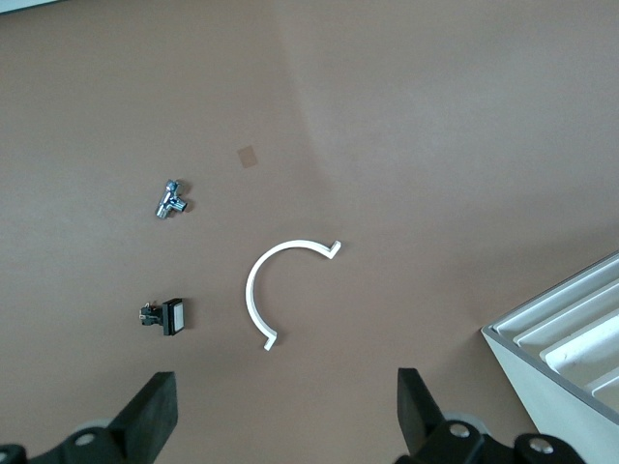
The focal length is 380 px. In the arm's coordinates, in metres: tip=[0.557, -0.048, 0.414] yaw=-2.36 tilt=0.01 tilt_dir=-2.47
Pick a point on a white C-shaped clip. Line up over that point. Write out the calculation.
White C-shaped clip: at (295, 244)
Spot straight below the gripper: (302, 252)
Error right in the image: about -0.011 m
Error up in the image: about 0.013 m
Image right, in the arm's axes = (cos(yaw), sin(yaw)) = (cos(-2.36), sin(-2.36)) = (-0.710, -0.704)
Image up, in the arm's axes = (-sin(yaw), cos(yaw)) = (0.704, -0.710)
Move = error right * image right + error up * image up = -0.011 * (-0.710, -0.704) + 0.013 * (0.704, -0.710) = (0.017, -0.001) m
New position = tip + move = (0.557, -0.048) + (0.017, -0.001) = (0.574, -0.049) m
Distance to move = sqrt(0.017^2 + (-0.001)^2) = 0.017 m
Lined up to begin with (within 0.02 m)? 0.017 < 0.02, so yes
